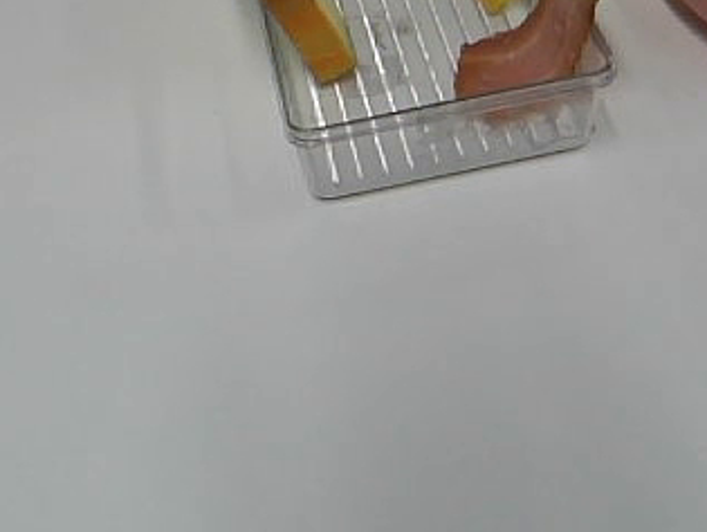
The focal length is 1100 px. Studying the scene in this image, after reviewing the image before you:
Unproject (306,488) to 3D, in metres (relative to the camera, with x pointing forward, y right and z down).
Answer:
(0.391, -0.016, 0.076)

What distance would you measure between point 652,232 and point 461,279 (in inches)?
3.10

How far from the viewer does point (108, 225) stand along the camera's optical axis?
1.516 feet

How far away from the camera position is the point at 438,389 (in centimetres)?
40.9

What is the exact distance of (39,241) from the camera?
460 mm

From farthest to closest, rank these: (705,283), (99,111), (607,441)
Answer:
(99,111)
(705,283)
(607,441)

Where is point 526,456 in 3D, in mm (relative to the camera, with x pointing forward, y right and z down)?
(392, 59, 65)

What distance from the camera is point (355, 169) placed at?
460mm

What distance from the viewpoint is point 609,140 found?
18.56 inches

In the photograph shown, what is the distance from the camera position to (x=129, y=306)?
17.28 inches

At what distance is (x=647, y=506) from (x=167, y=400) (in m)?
0.17

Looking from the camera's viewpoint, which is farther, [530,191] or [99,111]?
[99,111]

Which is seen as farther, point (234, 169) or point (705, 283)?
point (234, 169)

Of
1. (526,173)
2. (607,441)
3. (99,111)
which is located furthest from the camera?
(99,111)

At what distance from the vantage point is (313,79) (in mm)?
500

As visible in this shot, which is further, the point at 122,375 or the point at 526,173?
the point at 526,173

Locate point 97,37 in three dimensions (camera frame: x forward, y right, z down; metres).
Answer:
(0.529, -0.124, -0.111)

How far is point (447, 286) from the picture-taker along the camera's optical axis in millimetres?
434

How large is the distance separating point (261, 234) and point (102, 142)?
0.303 feet

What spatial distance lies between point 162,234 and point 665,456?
0.21 m

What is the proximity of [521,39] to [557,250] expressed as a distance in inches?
3.61

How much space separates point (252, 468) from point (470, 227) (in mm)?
130

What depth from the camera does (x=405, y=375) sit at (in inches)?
16.24
